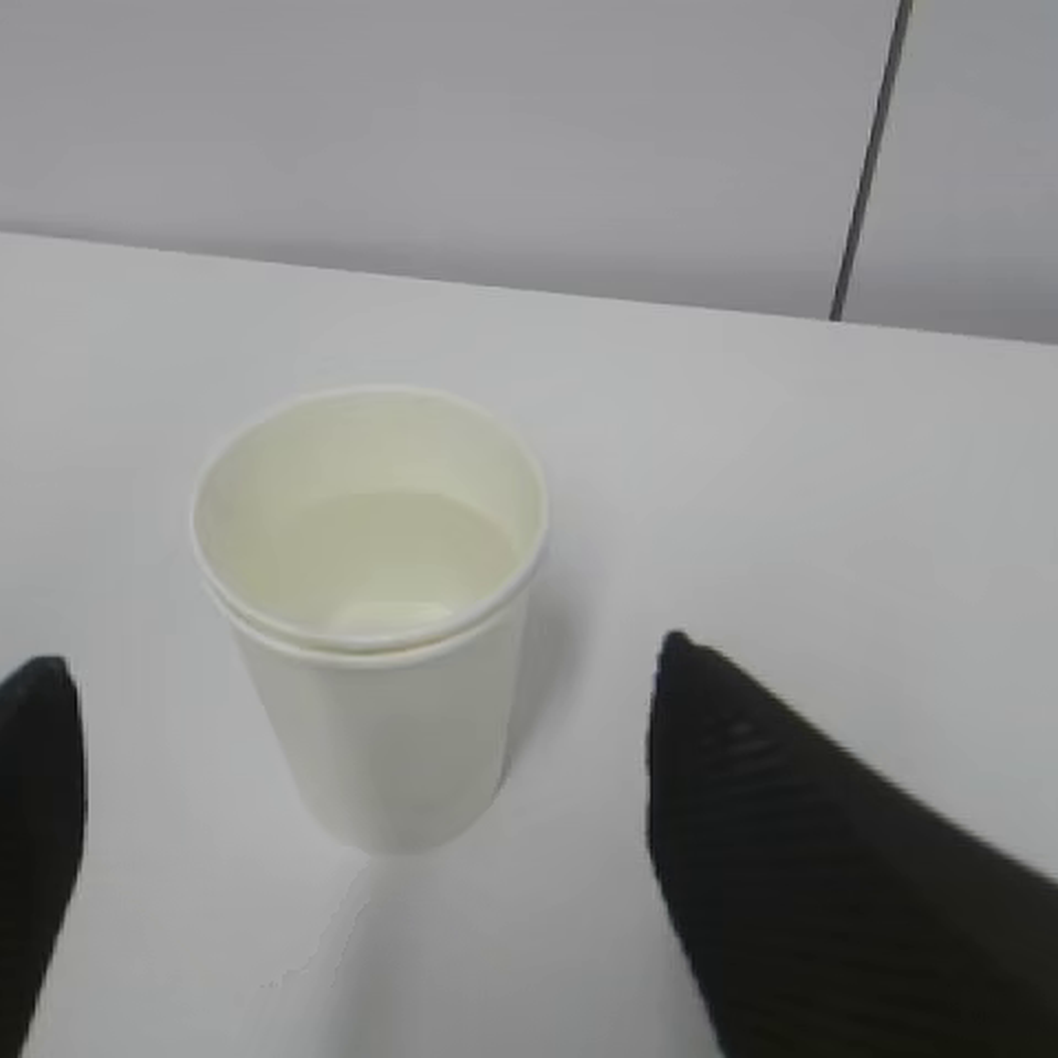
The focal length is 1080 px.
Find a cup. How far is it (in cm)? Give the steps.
Pixel: (373, 519)
Edges: (315, 397), (493, 796)
Apparent size = sqrt((493 - 315)**2 + (796 - 397)**2) = 437 px
True size ~ 10.4 cm
Distance from the camera = focal length * true size / apparent size = 1080 * 10.4 / 437 = 25.7 cm
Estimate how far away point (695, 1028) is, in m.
0.223
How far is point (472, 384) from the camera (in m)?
0.390
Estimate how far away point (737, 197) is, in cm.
39.2
